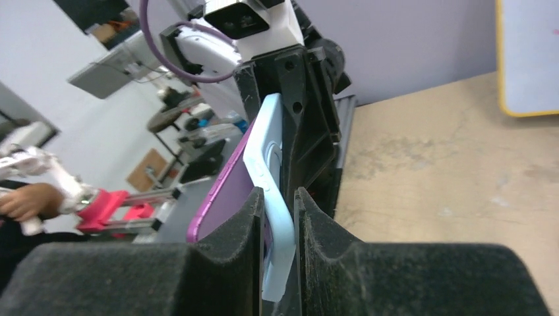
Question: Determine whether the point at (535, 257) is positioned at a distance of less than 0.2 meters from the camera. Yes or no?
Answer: No

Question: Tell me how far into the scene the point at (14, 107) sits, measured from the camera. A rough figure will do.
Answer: 2.15 meters

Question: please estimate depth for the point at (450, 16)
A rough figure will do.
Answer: 0.56 meters

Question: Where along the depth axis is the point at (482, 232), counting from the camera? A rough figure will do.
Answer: 0.37 meters

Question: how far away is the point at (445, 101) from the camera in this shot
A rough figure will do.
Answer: 0.57 meters

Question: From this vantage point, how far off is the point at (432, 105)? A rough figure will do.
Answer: 0.59 meters

